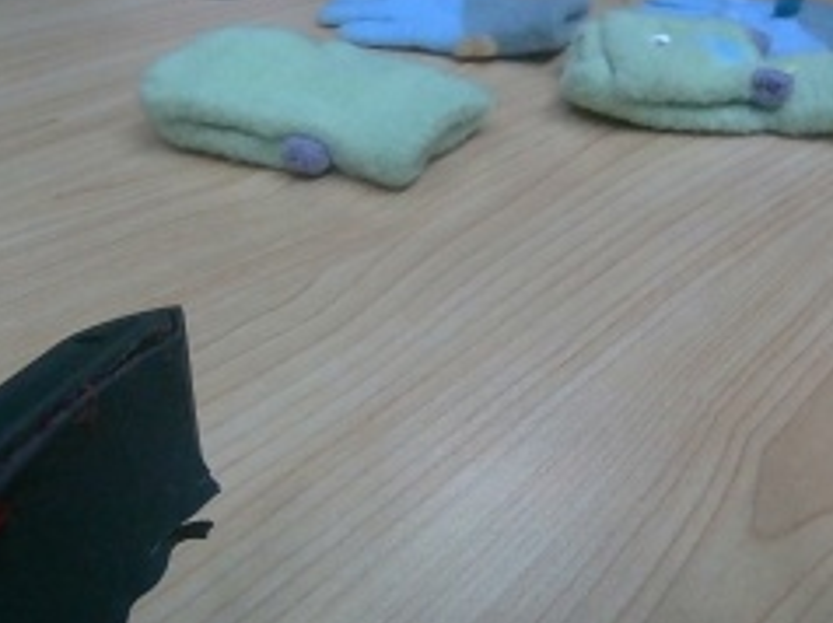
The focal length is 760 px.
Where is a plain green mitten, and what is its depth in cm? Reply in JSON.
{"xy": [281, 99], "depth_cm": 25.9}
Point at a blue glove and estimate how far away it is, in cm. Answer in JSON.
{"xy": [460, 19], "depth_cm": 35.0}
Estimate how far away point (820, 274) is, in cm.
21.8
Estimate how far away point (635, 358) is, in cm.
18.8
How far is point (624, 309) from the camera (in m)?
0.20
